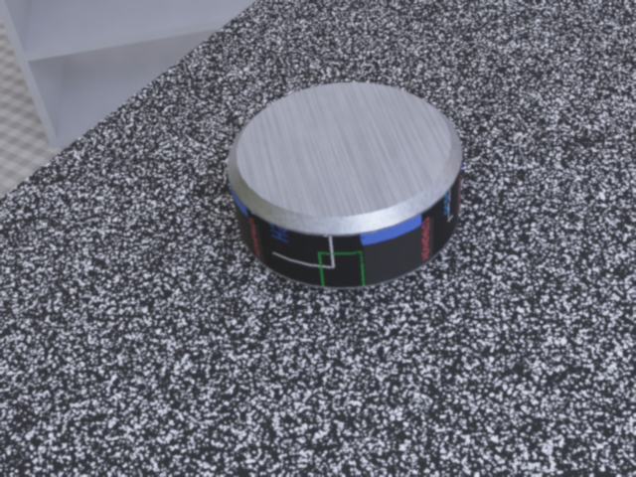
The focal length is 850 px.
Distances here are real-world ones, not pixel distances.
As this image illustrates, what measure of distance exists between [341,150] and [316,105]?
0.097 ft

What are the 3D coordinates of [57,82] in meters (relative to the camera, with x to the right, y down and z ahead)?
(-0.499, -0.298, 1.624)

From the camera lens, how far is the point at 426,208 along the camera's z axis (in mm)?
283

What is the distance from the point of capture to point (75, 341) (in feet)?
0.969

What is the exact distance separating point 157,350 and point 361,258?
0.076m

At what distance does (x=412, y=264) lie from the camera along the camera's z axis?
29.6 centimetres

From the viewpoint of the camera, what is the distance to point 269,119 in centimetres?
31.9

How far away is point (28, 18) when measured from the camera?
1483 mm

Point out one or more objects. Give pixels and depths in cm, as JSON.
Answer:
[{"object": "can", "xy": [346, 185], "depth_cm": 28.8}]

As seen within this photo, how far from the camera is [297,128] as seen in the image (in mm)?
313

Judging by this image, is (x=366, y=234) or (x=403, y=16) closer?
(x=366, y=234)

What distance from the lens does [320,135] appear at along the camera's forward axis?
0.309m

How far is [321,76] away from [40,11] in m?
1.255

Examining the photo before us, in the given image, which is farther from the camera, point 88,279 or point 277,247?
point 88,279

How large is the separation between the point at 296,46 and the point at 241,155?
0.133 meters

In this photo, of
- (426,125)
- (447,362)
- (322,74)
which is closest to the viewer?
(447,362)

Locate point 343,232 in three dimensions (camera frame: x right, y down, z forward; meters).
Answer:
(0.008, -0.002, 0.277)

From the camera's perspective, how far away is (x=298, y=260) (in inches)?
11.47
